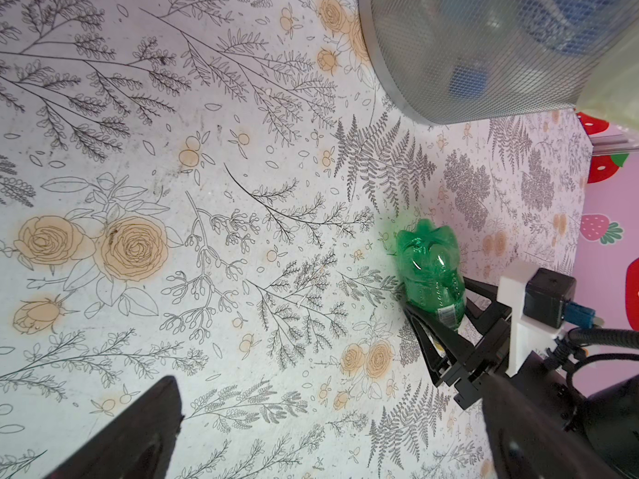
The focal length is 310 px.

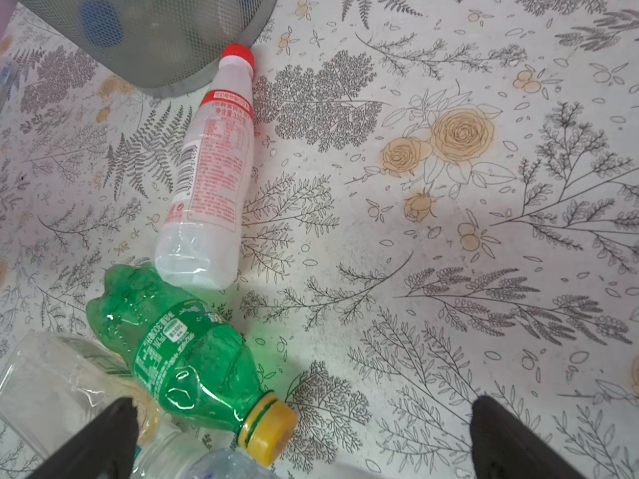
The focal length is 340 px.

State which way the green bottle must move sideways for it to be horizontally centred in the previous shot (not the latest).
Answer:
Left.
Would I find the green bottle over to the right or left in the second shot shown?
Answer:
Left.
